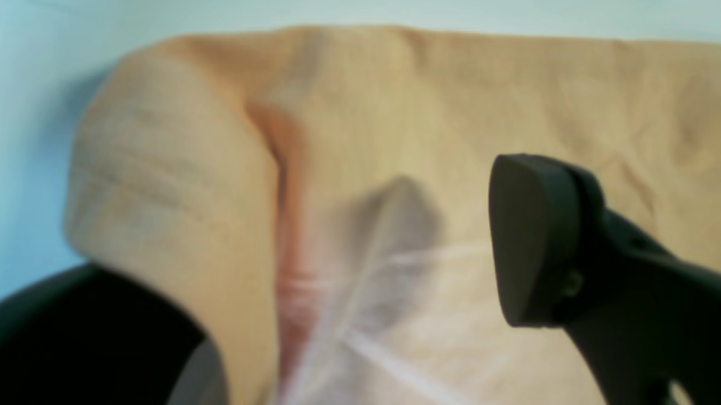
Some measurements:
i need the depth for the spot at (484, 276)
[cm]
13.1 centimetres

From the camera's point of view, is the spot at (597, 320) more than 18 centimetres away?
no

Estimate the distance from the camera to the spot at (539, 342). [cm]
13.2 centimetres

